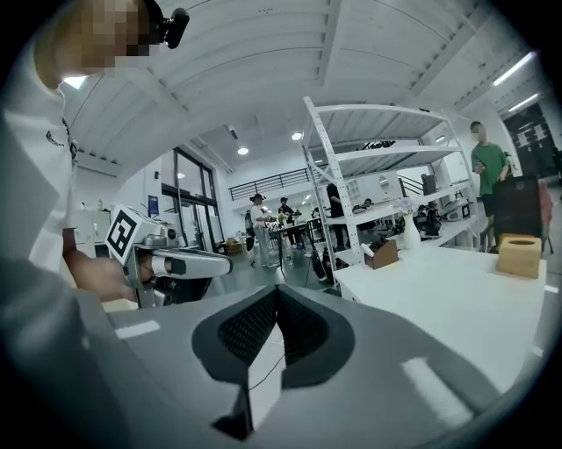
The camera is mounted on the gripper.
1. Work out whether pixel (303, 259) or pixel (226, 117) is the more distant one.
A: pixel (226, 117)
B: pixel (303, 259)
B
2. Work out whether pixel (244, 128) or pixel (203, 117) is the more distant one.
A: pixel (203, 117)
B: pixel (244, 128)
B
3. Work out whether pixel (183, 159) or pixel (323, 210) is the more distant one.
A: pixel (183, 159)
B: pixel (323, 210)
A
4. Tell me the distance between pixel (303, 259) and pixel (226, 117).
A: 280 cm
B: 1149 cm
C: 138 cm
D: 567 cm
A
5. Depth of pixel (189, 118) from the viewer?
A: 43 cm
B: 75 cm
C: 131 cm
C
